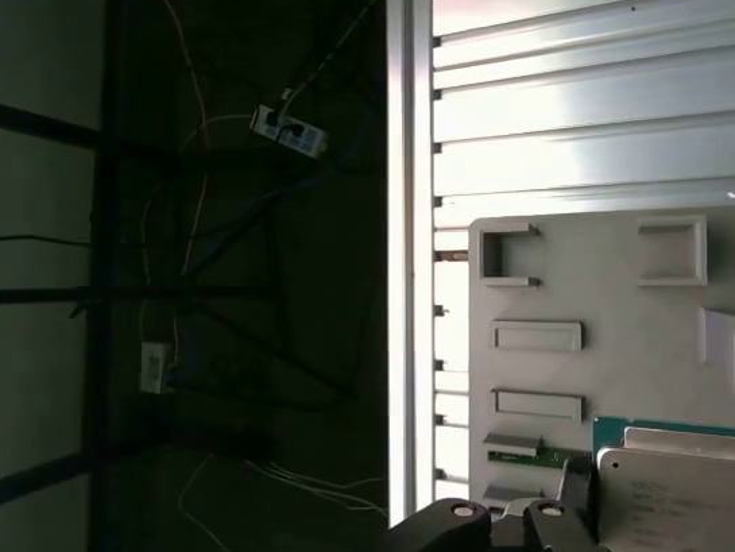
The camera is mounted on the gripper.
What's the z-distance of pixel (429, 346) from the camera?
36.0 centimetres
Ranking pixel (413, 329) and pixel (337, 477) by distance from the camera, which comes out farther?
Pixel (337, 477)
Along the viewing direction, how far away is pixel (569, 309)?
32.6 centimetres
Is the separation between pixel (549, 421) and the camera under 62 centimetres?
Yes
